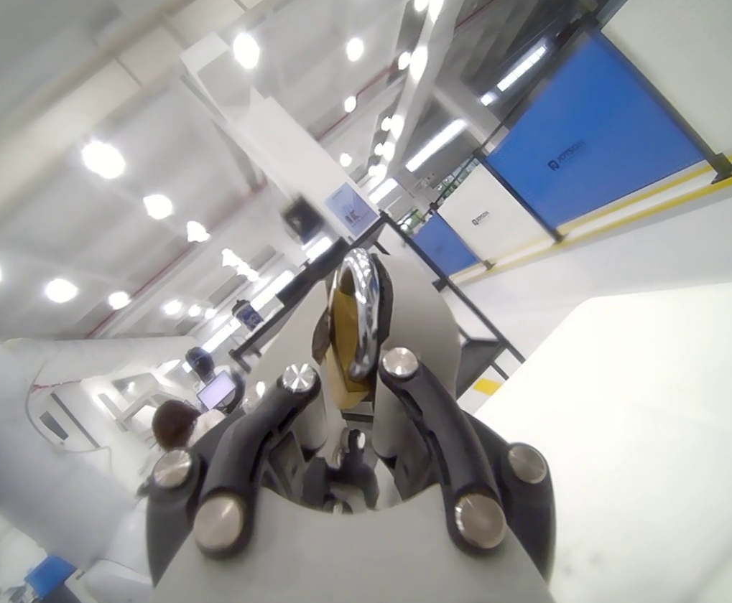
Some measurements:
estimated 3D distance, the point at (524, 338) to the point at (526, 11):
5.2 metres
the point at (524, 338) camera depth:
2.3 metres
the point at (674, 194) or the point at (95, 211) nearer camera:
The point at (674, 194)
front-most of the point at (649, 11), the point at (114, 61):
The point at (649, 11)
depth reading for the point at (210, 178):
4.0 metres
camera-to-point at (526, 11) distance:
4.6 metres
